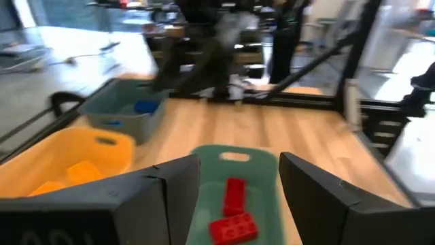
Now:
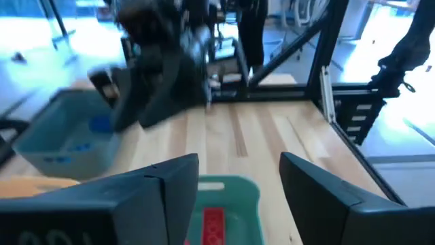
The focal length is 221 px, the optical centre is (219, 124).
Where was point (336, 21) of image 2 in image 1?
[364, 37]
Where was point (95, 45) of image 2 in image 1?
[135, 57]
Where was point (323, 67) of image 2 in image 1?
[348, 79]
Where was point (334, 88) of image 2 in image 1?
[360, 102]
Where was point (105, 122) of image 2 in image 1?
[148, 105]
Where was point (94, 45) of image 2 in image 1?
[135, 56]
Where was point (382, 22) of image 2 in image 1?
[418, 56]
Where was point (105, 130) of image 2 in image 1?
[146, 112]
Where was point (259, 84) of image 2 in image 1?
[286, 90]
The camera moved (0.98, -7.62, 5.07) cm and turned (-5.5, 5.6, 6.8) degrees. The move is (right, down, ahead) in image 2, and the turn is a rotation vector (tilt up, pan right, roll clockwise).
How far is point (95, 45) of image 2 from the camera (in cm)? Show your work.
Same point in image 1: (135, 57)
Lens distortion: small
Without the rotation = (135, 57) rotated by (5.5, -5.6, -6.8) degrees = (96, 42)
Disparity in y = 42 - 45 = -3 px, too small to triangulate
Estimated depth ≈ 345.3 cm
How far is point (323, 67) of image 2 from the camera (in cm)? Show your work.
Same point in image 1: (348, 79)
Lens distortion: small
Without the rotation = (348, 79) rotated by (5.5, -5.6, -6.8) degrees = (316, 46)
Disparity in y = 46 - 67 = -21 px
Pixels from centre = 46 - 124 = -78 px
Depth = (focal length × move down - pixels from centre × move ahead) / disparity = (221 × (-7.62) - (-78) × 5.07) / (-21) = (-1684.02 - (-395.46)) / (-21) = -1288.56 / (-21) = 61.4 cm
